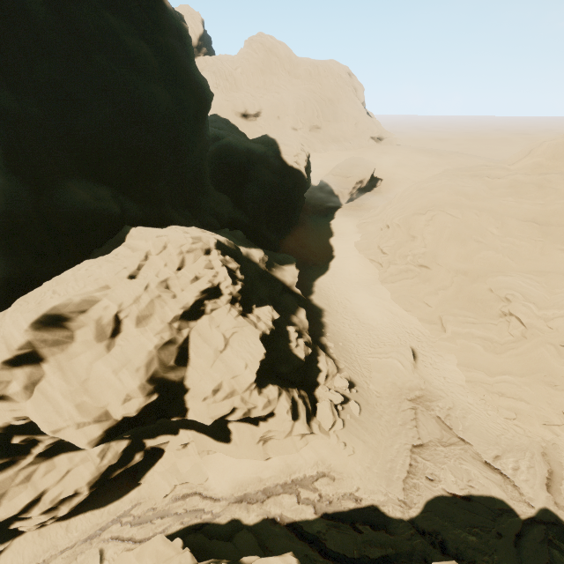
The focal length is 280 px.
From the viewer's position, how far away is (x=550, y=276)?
2052 centimetres

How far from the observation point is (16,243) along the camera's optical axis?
16.7m

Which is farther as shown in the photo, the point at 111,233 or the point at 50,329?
the point at 111,233

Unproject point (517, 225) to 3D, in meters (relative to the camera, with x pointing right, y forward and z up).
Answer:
(18.82, 22.52, 4.54)

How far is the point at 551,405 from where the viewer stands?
17.8 m

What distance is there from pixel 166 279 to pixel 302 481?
13.1m

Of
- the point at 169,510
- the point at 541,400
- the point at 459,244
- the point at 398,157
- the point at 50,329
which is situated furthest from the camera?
the point at 398,157

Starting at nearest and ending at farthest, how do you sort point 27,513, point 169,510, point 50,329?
1. point 50,329
2. point 27,513
3. point 169,510

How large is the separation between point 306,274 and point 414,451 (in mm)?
20992

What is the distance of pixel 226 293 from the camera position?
16.5 meters

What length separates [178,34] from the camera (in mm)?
26016

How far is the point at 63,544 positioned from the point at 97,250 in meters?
15.9

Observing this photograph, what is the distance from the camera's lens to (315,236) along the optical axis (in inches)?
1571

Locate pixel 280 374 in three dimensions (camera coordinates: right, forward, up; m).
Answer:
(-0.08, 16.88, -5.51)

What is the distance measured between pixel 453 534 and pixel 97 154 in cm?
3253

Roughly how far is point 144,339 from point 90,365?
2140 mm

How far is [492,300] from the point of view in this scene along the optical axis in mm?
21750

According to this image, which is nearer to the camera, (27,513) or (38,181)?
(27,513)

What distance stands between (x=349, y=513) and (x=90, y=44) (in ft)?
117

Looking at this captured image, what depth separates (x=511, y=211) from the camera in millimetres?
23141

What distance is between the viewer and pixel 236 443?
1559 cm

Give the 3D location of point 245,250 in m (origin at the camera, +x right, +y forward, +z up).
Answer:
(-3.12, 24.05, 2.67)

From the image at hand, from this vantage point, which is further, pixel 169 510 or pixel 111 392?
pixel 169 510
